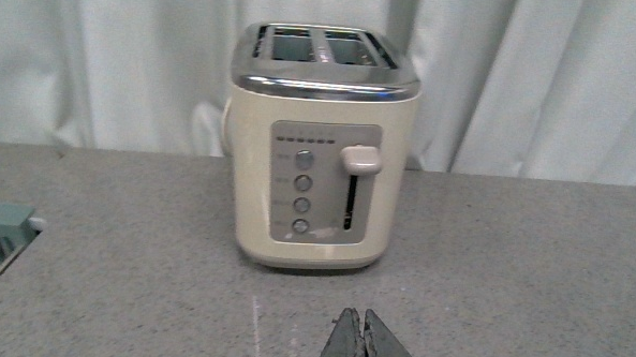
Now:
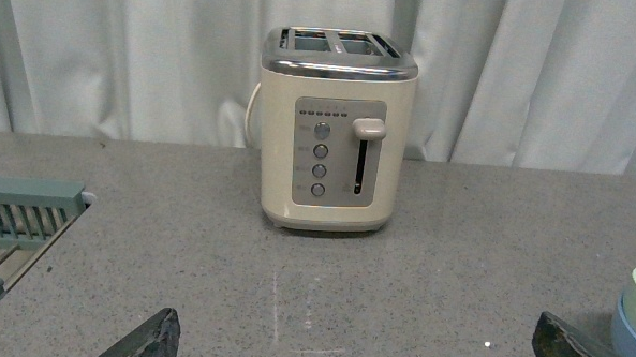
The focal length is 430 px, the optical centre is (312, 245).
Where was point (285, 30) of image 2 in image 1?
[263, 27]
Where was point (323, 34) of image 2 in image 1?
[307, 32]
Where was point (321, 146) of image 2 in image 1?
[303, 177]
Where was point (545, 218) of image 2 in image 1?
[557, 243]
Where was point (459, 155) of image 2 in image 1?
[461, 165]
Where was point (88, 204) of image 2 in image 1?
[38, 231]
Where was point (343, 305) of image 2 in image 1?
out of view
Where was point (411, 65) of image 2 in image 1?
[411, 80]
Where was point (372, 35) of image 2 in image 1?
[365, 34]
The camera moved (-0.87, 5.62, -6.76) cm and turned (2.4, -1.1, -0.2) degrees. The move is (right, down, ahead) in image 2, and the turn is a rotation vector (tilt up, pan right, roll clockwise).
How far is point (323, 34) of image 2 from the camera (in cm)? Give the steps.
Match in image 1: (307, 32)
Lens distortion: small
Corrected for the turn = (307, 32) rotated by (-2.4, 1.1, 0.2) degrees = (316, 54)
Parallax in y = 54 − 34 = 20 px
Pixels from centre = 54 − 245 = -191 px
Depth = (focal length × move down − pixels from centre × move ahead) ÷ parallax = (430 × 5.62 − (-191) × (-6.76)) ÷ 20 = (2416.6 − 1291.16) ÷ 20 = 1125.44 ÷ 20 = 56.3 cm
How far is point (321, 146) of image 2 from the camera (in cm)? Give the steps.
Match in image 1: (303, 177)
Lens distortion: small
Corrected for the turn = (303, 177) rotated by (-2.4, 1.1, 0.2) degrees = (311, 195)
Parallax in y = 195 − 146 = 49 px
Pixels from centre = 195 − 245 = -50 px
Depth = (focal length × move down − pixels from centre × move ahead) ÷ parallax = (430 × 5.62 − (-50) × (-6.76)) ÷ 49 = (2416.6 − 338) ÷ 49 = 2078.6 ÷ 49 = 42.4 cm
